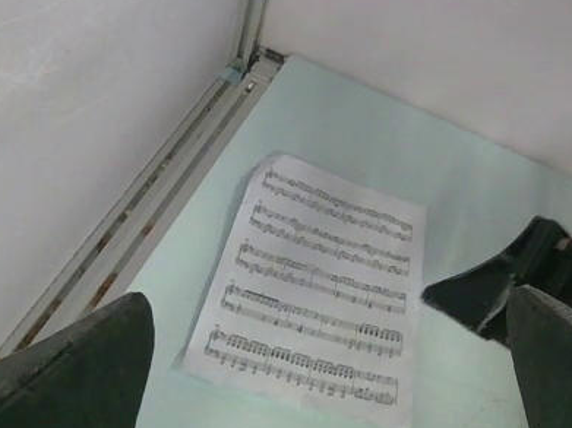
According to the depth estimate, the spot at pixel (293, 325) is 61 cm from the camera.
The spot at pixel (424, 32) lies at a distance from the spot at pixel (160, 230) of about 42 cm.
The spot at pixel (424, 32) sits 80 cm from the camera.
